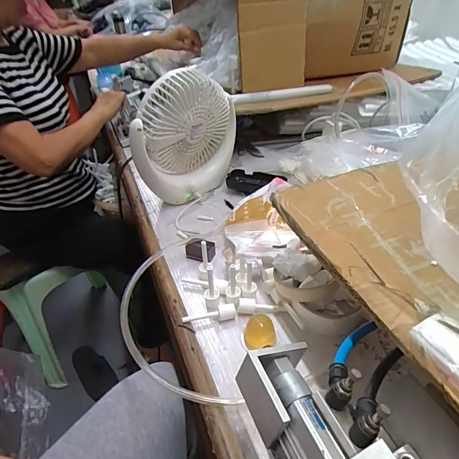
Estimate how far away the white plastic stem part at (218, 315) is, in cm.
41.6
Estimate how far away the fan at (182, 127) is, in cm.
60.1
